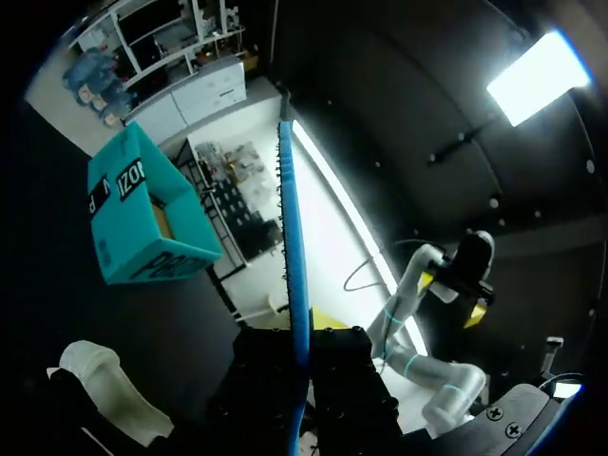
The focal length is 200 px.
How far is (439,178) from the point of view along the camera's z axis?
2098 millimetres

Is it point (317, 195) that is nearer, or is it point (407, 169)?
point (407, 169)

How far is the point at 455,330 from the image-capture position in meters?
2.934

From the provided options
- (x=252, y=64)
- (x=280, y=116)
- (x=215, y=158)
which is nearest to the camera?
(x=252, y=64)

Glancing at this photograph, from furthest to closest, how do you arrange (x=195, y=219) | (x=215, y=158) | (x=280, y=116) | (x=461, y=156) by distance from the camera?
(x=280, y=116)
(x=215, y=158)
(x=461, y=156)
(x=195, y=219)

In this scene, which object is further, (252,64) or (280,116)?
(280,116)

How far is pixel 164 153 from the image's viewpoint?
263.7 centimetres

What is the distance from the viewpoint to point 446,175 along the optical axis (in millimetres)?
1957

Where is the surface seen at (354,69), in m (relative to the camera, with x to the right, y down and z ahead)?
(0.735, -2.392, 2.150)

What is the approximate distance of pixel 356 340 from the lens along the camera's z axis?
0.075m

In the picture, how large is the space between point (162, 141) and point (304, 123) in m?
2.462

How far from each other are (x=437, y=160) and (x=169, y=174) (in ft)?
8.279

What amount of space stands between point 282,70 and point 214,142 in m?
1.873

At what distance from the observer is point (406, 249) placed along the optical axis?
10.176 feet

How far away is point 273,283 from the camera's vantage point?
119.99 inches

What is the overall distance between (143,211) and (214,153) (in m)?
3.456

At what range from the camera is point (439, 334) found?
9.893ft

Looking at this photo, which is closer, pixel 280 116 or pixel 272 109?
pixel 272 109

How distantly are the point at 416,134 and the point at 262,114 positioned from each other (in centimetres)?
275.2

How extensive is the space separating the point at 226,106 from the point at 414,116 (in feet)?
9.473

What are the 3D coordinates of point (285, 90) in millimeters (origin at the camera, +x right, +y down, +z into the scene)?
(-352, -2618, 3008)

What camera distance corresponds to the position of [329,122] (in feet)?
10.841

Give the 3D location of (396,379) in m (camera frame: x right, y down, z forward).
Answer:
(1.943, 3.093, 3.070)
